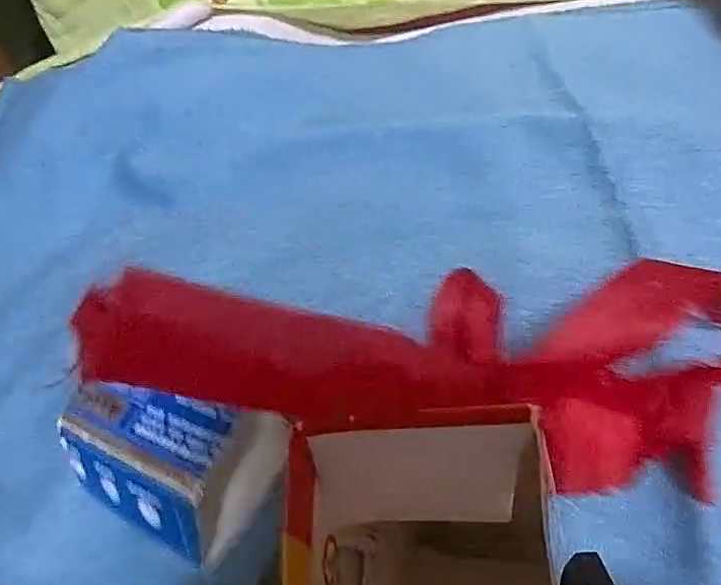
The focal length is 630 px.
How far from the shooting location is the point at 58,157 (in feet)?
1.466

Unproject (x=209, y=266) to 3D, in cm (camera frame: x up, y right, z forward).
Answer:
(1.5, -8.0, 32.3)

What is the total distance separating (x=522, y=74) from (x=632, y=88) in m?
0.072

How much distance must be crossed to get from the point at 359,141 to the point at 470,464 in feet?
0.949

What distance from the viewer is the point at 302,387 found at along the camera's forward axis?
104 millimetres

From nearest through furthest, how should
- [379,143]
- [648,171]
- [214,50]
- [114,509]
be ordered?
[114,509] < [648,171] < [379,143] < [214,50]

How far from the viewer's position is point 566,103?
32.5 centimetres

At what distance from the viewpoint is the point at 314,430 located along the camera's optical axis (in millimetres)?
103

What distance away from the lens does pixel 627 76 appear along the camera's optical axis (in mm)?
343

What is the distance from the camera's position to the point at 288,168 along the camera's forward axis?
0.365 meters

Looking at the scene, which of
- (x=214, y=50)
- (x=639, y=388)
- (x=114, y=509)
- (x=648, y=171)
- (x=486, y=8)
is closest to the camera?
(x=639, y=388)

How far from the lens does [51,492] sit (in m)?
0.248

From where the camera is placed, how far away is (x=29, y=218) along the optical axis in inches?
17.12

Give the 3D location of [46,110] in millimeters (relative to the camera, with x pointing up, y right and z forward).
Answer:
(162, -265, 463)

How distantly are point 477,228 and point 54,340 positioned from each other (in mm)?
242

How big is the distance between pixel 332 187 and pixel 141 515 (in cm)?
19.6

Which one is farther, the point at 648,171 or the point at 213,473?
the point at 648,171

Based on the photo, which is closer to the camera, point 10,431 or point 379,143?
point 10,431

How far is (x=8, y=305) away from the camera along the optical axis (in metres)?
0.379

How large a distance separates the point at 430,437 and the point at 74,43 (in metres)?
0.948

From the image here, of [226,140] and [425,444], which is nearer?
[425,444]

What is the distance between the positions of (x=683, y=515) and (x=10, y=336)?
37.7 cm

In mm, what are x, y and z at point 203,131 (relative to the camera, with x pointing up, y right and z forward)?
(118, -113, 429)
